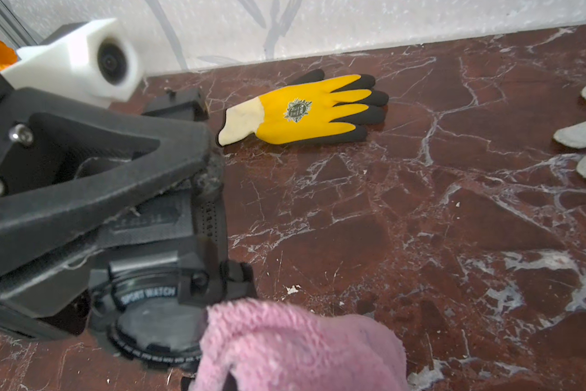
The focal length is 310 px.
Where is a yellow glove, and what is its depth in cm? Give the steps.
Location: (314, 111)
Opposite edges: (228, 108), (385, 105)
Size in pixels = √((385 − 228)² + (108 − 105)²) = 157 px
True size ≈ 23.4 cm
Depth = focal length × true size / size in pixels = 310 × 23.4 / 157 = 46.2 cm
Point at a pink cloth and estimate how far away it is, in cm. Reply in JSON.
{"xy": [320, 370], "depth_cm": 7.7}
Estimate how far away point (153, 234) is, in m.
0.088
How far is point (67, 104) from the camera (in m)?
0.110
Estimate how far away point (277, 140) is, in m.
0.440
